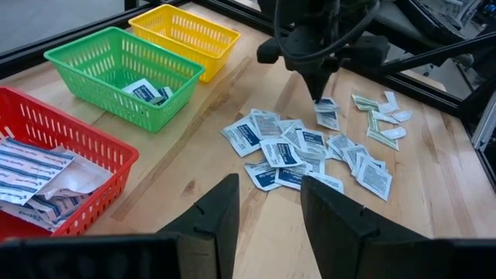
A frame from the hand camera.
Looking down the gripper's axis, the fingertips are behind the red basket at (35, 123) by 140 millimeters.
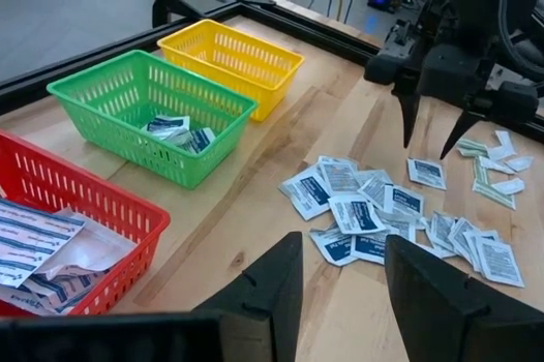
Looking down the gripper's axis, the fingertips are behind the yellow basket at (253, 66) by 413 millimeters.
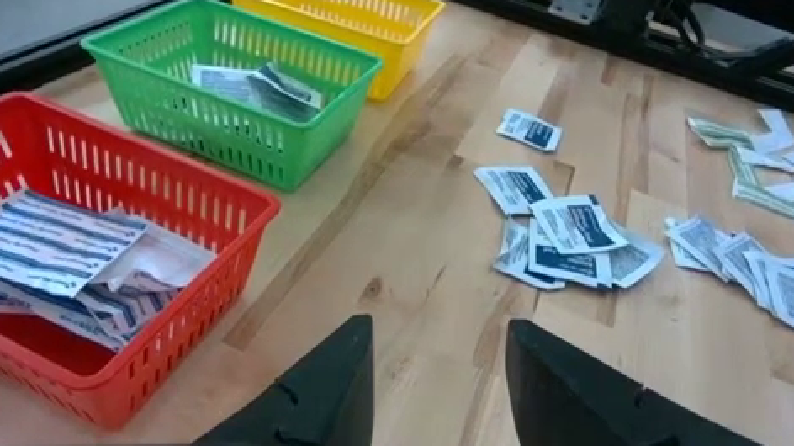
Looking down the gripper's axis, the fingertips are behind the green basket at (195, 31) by 324 millimeters.
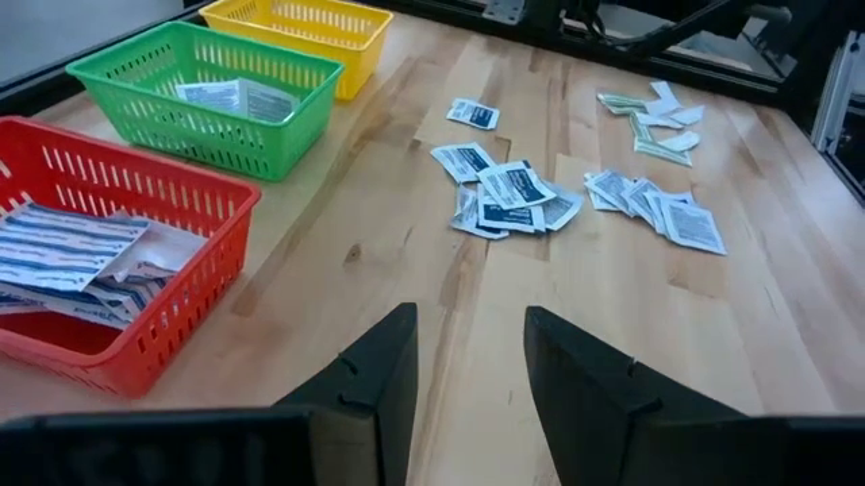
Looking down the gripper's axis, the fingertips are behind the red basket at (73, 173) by 148 millimeters.
